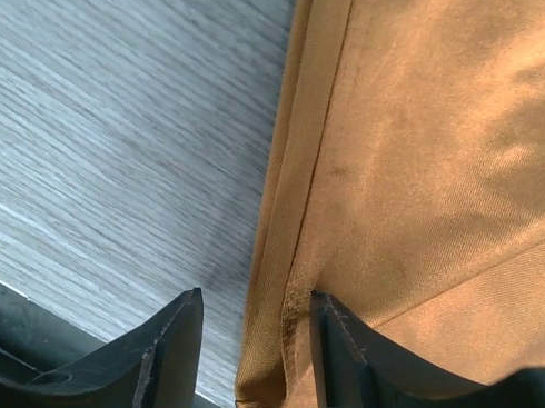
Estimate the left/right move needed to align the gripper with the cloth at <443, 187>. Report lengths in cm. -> right by 5.9
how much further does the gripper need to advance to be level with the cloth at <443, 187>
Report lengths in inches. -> 0.9
